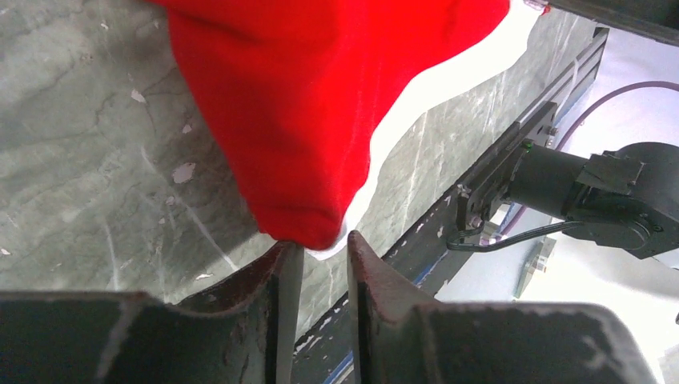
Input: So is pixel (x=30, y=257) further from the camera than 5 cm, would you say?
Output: yes
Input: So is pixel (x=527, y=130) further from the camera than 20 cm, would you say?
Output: yes
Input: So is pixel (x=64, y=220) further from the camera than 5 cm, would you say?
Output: yes
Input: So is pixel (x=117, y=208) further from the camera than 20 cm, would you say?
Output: no
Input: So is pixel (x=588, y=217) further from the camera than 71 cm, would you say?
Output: no
